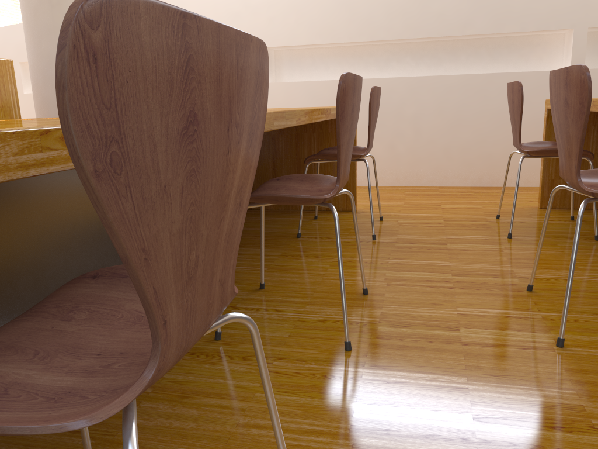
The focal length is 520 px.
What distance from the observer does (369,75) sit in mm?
3982

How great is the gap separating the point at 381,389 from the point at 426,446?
0.68 feet

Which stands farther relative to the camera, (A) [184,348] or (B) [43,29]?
(B) [43,29]

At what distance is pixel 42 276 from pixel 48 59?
1151 mm

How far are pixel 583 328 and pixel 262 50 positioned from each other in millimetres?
1266

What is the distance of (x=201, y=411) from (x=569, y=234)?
1.97m

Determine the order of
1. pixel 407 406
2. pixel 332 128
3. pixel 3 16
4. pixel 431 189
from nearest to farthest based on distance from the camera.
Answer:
pixel 407 406
pixel 332 128
pixel 431 189
pixel 3 16

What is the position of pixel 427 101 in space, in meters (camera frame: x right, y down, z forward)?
(0.93, -0.88, 3.72)

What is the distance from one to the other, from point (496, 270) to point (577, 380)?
2.57 feet

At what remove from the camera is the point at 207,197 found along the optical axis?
1.53 feet

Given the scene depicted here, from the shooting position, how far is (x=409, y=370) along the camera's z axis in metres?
1.23

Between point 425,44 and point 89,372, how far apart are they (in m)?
3.82

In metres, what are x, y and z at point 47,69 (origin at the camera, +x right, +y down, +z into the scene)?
(-1.10, -0.68, 2.26)

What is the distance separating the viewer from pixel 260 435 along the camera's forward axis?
3.28 feet

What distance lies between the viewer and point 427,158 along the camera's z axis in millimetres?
3809

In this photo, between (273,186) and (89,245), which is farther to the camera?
(89,245)

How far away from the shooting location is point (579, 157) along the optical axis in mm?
1299

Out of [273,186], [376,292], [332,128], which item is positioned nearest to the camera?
[273,186]

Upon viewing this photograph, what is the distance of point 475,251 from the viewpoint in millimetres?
2173

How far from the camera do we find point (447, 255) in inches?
83.5

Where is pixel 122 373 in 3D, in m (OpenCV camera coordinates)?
(-0.17, 0.15, 0.51)

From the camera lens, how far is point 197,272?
0.49 metres

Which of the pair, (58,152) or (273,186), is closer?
(58,152)
